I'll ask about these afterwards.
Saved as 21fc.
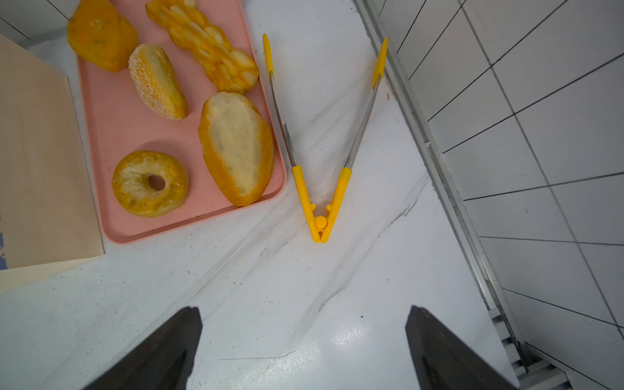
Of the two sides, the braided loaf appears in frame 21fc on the left.
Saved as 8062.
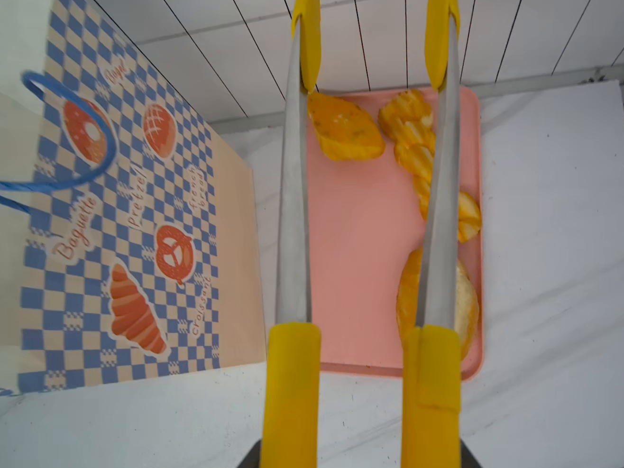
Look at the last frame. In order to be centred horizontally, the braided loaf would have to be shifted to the left.
